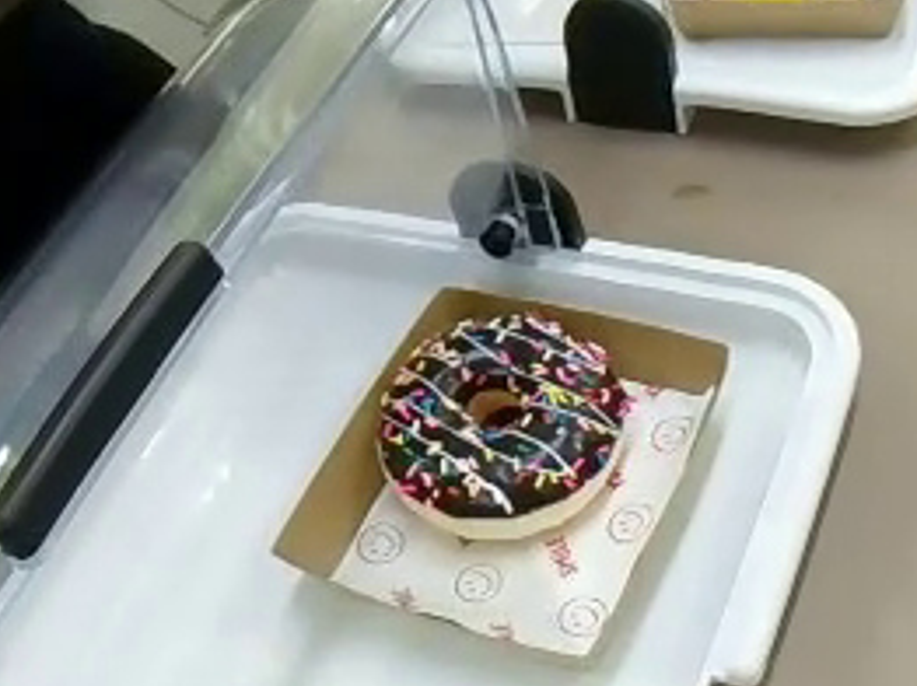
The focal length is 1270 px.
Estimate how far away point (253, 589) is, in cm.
48.8
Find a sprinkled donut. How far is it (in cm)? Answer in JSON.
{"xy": [505, 411], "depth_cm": 47.5}
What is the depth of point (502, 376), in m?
0.478
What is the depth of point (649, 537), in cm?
44.8
